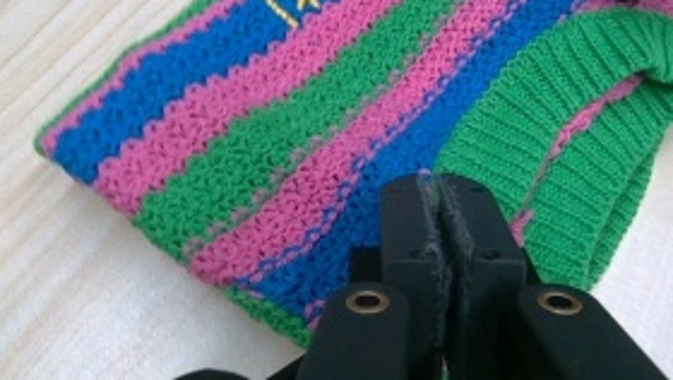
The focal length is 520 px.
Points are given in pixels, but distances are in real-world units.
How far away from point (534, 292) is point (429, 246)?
1.7cm

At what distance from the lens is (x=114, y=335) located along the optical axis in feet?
0.444

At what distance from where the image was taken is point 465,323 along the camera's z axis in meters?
0.077

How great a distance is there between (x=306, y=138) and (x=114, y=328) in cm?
6.9

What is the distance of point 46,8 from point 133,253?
0.299 feet

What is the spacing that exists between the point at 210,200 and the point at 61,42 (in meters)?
0.092

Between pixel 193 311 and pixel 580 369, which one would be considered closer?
pixel 580 369

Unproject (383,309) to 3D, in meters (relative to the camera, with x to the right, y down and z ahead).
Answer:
(0.006, 0.016, 0.070)

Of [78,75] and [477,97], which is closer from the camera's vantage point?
[477,97]

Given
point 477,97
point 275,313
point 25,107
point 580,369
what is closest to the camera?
point 580,369

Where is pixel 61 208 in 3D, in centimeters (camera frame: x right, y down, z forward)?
(-7.4, 0.5, 14.9)

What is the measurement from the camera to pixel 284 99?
0.126 metres

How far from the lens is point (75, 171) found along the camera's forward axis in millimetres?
122

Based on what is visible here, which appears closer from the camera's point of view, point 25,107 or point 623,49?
point 623,49

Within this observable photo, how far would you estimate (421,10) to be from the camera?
5.70 inches

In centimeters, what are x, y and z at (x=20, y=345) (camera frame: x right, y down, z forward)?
(-7.7, 3.8, 13.5)

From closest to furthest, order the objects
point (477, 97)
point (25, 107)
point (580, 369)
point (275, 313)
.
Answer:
point (580, 369), point (275, 313), point (477, 97), point (25, 107)

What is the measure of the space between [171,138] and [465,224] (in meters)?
0.068

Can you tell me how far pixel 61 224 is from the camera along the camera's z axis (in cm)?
14.7

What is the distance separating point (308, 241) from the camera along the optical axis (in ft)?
0.349

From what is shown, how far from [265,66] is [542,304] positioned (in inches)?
3.52

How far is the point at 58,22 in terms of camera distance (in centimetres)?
17.4

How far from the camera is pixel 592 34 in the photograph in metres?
0.136
